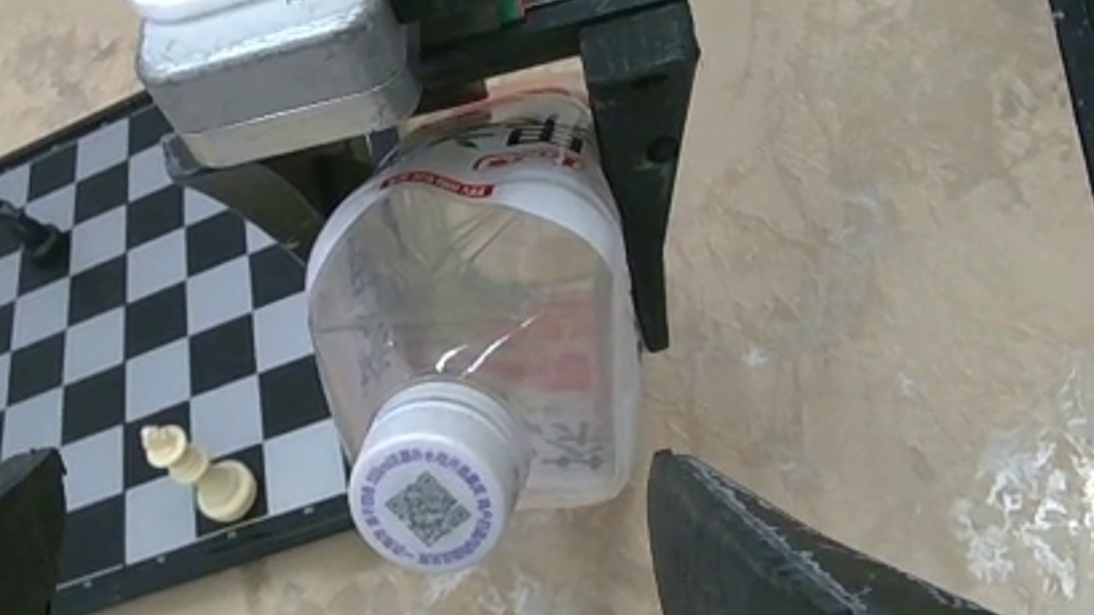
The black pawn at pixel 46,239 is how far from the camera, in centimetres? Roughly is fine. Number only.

57

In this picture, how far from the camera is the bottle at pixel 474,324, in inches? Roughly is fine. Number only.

9

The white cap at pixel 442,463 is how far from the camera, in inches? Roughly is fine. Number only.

7

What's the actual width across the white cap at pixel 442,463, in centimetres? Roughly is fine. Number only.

3

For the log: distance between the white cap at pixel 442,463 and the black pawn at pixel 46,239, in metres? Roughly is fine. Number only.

0.45

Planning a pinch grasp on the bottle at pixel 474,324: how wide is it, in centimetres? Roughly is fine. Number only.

7

